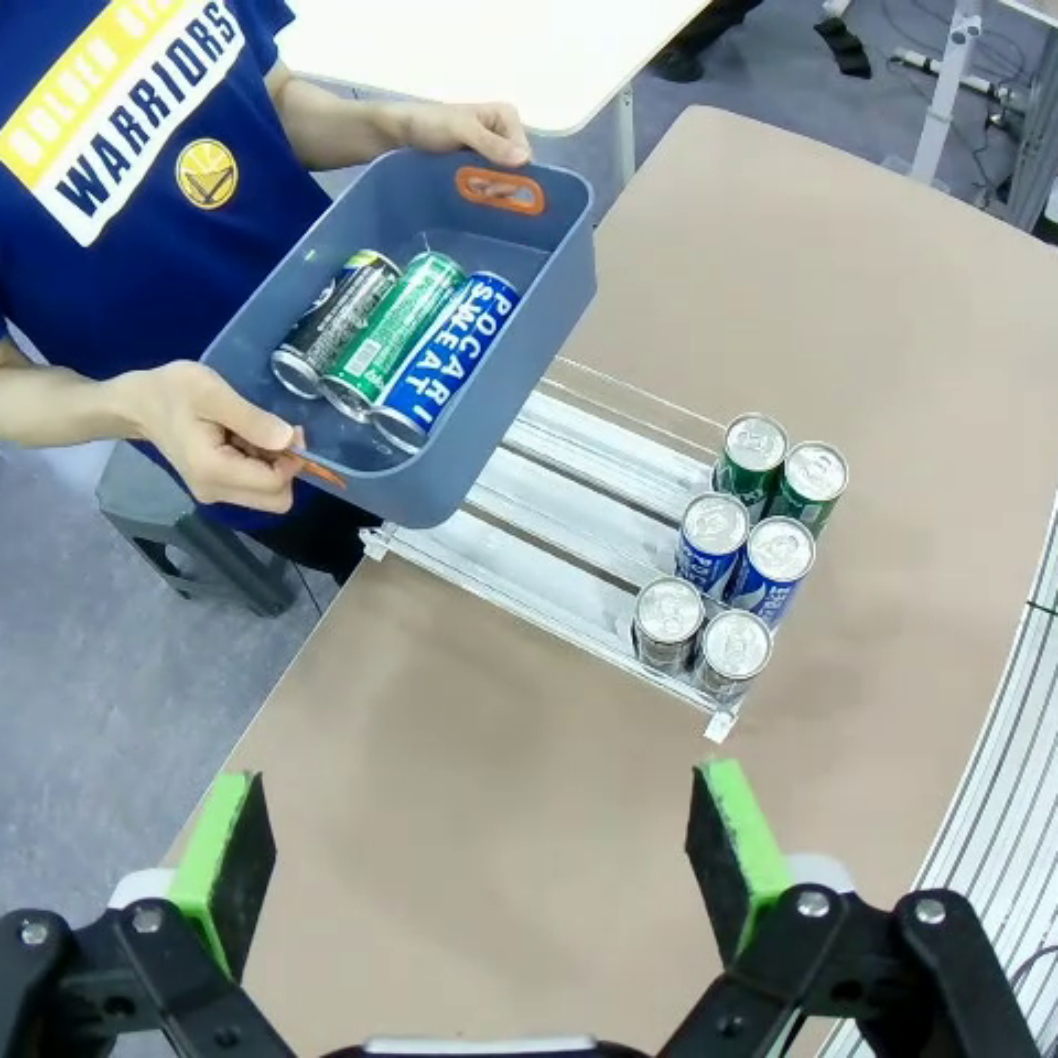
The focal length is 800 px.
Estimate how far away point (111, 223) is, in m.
0.557
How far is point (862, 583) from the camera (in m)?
0.678
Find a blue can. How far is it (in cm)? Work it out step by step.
Location: (441, 362)
Endpoints: (389, 439), (500, 277)
Span in pixels = √((500 - 389)² + (439 - 277)²) = 196 px
Physical span ≈ 14.5 cm
Distance from the camera = focal length · physical span / span in pixels = 800 · 14.5 / 196 = 59.2 cm
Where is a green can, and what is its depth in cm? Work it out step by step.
Location: (362, 373)
Endpoints: (336, 407), (447, 259)
Span in pixels = √((447 - 336)² + (407 - 259)²) = 185 px
Physical span ≈ 13.8 cm
Distance from the camera = focal length · physical span / span in pixels = 800 · 13.8 / 185 = 59.7 cm
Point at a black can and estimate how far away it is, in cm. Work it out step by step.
Location: (358, 287)
Endpoints: (286, 388), (379, 254)
Span in pixels = √((379 - 286)² + (388 - 254)²) = 163 px
Physical span ≈ 12.4 cm
Distance from the camera = focal length · physical span / span in pixels = 800 · 12.4 / 163 = 60.9 cm
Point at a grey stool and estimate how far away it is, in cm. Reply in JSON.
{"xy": [142, 501], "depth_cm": 140.6}
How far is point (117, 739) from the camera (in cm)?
165.4
